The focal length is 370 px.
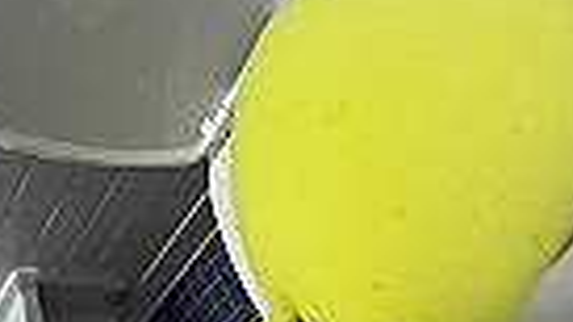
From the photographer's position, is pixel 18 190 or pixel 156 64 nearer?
pixel 156 64

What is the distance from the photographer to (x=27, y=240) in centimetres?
73.0

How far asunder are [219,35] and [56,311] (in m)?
0.827

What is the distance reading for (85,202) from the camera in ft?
2.492

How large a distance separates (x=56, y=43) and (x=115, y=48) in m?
0.049

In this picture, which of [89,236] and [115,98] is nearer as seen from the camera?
[115,98]

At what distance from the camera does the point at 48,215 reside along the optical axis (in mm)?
726

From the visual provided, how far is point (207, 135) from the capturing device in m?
0.417

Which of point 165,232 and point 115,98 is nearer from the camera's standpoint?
point 115,98

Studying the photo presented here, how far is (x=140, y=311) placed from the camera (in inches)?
42.45

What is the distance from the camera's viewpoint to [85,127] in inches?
14.16

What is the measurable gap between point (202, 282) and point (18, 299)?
1.452ft

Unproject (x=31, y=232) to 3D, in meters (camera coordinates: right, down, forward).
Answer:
(-0.519, 0.145, 0.725)

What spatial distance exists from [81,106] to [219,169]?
153 mm

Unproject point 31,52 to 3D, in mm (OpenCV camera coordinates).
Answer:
(-226, -97, 319)

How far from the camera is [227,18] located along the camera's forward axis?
381 mm

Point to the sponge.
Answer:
(428, 156)

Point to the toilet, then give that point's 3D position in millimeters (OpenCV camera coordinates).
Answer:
(94, 52), at (-183, -104, 344)

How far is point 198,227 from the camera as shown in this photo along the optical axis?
3.329 ft
